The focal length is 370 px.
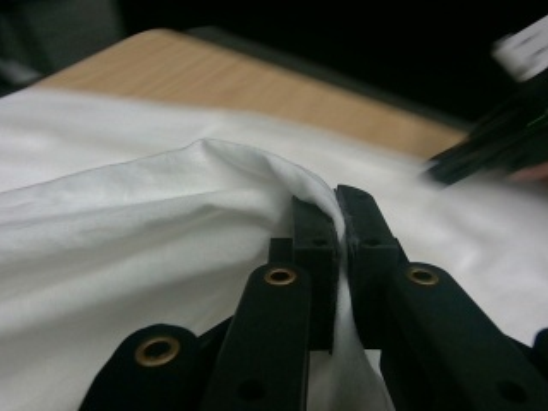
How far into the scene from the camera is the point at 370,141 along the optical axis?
1.291 feet

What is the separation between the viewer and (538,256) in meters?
0.30

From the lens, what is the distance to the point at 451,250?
0.974 ft

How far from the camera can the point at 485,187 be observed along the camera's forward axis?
1.142 ft

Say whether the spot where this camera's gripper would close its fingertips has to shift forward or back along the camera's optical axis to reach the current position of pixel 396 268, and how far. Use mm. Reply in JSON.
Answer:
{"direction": "back", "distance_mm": 36}

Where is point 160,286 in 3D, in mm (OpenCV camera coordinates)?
(-73, 53, 245)

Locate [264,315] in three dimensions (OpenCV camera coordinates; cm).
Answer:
(-0.2, 1.9, 6.3)

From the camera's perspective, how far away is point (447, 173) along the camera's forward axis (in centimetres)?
33.0

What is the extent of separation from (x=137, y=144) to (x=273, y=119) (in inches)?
5.55

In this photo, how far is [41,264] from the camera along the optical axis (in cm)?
24.2

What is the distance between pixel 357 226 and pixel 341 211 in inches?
0.58

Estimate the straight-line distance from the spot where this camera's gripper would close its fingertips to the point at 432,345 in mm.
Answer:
60

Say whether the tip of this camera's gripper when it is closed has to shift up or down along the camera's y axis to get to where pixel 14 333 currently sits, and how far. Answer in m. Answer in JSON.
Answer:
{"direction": "down", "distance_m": 0.066}

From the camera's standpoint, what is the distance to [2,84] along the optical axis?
1533 millimetres

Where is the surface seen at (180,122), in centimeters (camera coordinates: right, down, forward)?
(-9.6, -8.6, 39.1)

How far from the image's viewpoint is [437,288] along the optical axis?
6.9 cm

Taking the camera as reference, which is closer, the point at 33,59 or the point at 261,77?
the point at 261,77

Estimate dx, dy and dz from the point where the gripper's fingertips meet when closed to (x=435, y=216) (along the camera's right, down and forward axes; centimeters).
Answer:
(12.7, 0.2, 20.8)

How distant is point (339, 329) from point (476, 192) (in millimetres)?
316

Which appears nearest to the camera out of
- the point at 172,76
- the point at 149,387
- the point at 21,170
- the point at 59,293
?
the point at 149,387

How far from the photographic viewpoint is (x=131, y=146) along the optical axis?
35.7 cm

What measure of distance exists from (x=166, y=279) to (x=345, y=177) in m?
0.19

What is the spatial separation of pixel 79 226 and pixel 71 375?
0.09m

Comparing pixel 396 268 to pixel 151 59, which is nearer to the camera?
pixel 396 268

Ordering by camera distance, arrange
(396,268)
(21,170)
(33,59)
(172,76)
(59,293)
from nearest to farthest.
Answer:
(396,268), (59,293), (21,170), (172,76), (33,59)

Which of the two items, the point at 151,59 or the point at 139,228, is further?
the point at 151,59

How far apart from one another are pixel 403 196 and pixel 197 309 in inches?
8.13
